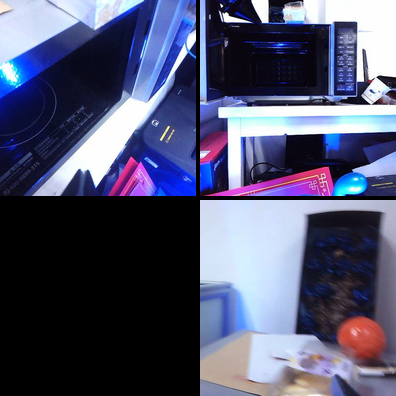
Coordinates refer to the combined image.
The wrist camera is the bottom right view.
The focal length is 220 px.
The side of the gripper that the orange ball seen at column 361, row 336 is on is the right.
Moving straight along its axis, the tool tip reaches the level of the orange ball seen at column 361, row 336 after 21 cm.
